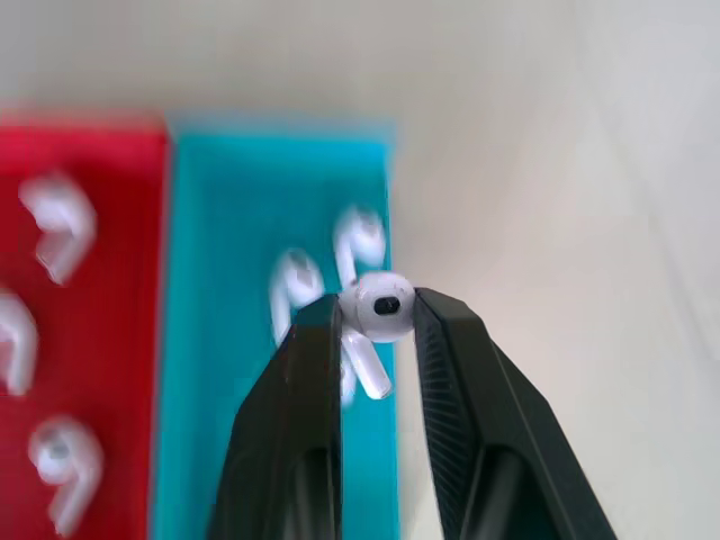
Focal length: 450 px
Q1. Which is closer: the surface at 299,368, the surface at 64,485?
A1. Closer: the surface at 299,368

Q2. So which is further, the surface at 321,327 or the surface at 68,291?
A2. It's the surface at 68,291.

Q3. Hey, which is nearer the camera, the surface at 176,181 or the surface at 358,308?
A3. Looks like the surface at 358,308.

Q4. Camera distance of the surface at 338,243?
A4. Maybe 0.186 metres.

Q5. The surface at 68,291 and the surface at 321,327: distance?
A5. About 0.161 metres, straight-line.

